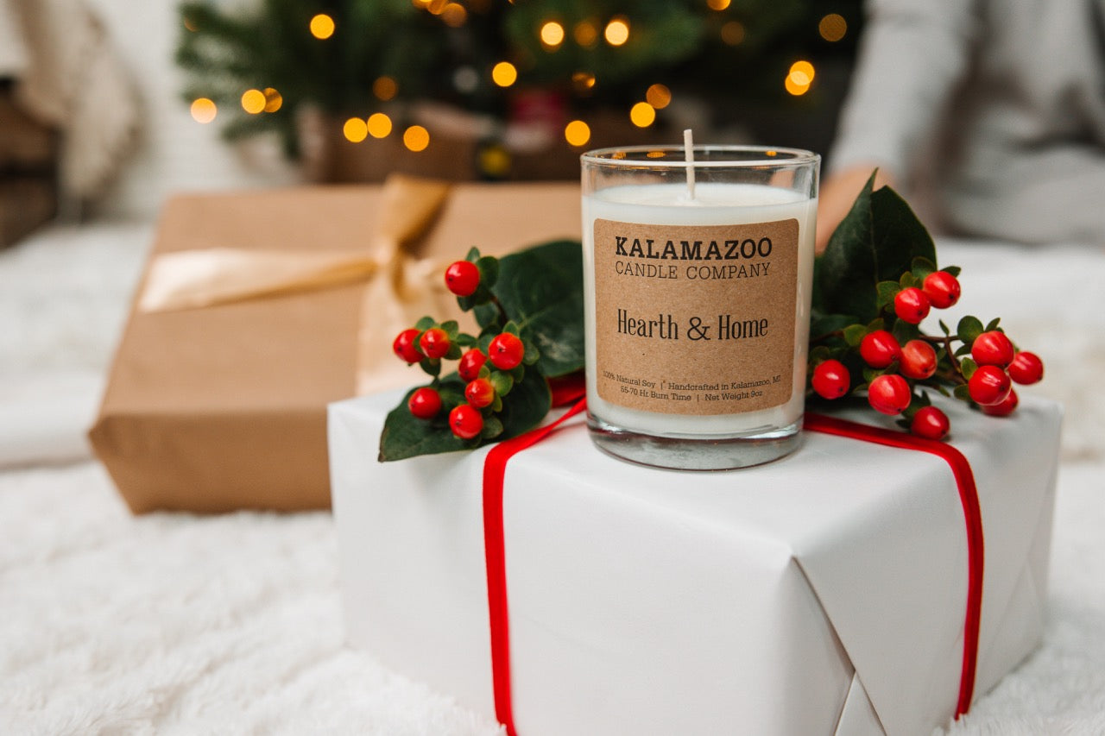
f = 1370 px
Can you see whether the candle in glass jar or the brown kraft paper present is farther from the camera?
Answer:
brown kraft paper present
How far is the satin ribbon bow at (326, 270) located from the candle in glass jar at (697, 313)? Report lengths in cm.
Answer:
29.4
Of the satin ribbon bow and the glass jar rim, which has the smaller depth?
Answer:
glass jar rim
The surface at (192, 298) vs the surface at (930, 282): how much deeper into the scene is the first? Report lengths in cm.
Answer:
23.3
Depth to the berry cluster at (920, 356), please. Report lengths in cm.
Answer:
42.2
